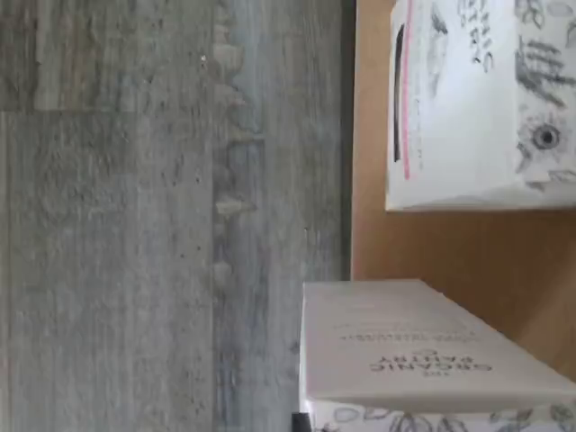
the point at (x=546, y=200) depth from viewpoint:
16.1 centimeters.
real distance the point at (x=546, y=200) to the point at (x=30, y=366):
36.0 centimeters.
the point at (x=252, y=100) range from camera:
39.6 centimeters.
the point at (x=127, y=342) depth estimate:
38.8 centimeters.
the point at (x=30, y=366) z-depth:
38.5 centimeters.
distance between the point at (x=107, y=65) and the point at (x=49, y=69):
4.1 centimeters.
